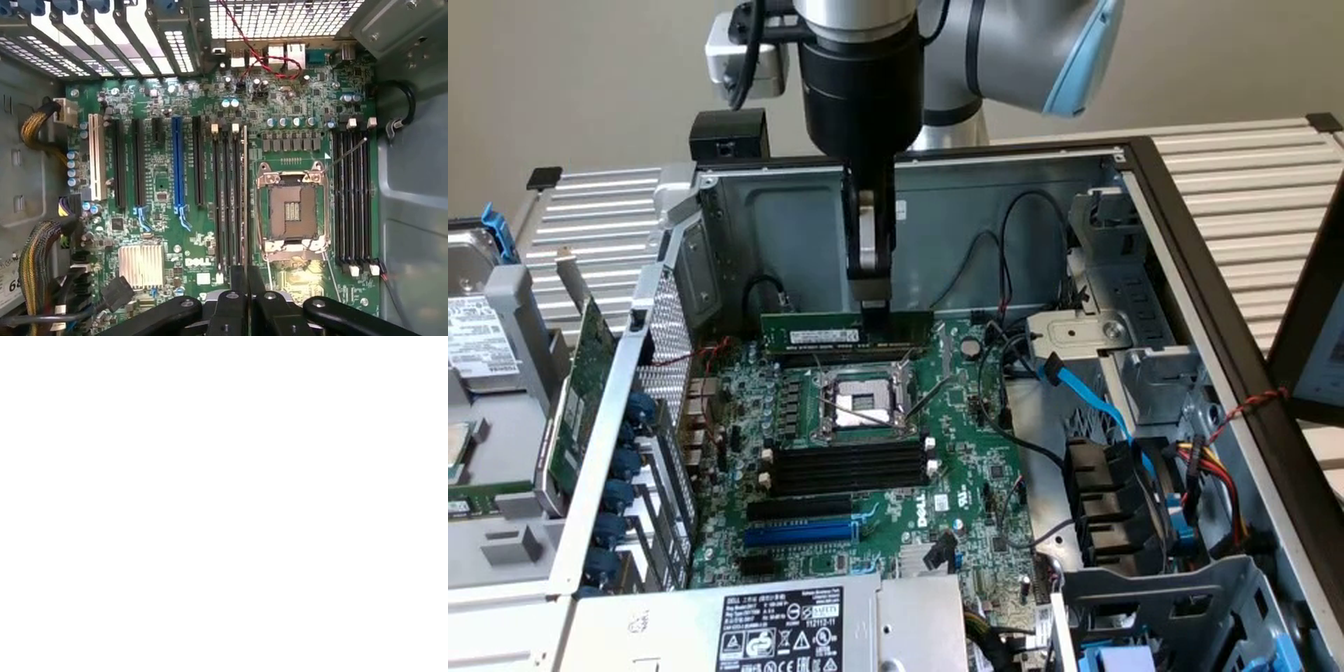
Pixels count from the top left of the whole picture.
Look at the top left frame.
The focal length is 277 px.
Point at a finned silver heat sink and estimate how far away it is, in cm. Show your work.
Location: (140, 266)
Opposite edges: (140, 243), (142, 287)
Size in the image = √((142 - 140)² + (287 - 243)²) = 44 px
Physical size ≈ 4.5 cm
Distance from the camera = focal length · physical size / size in the image = 277 · 4.5 / 44 = 28.3 cm
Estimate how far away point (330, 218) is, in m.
0.288
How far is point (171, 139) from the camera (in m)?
0.287
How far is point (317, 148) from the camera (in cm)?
28.2
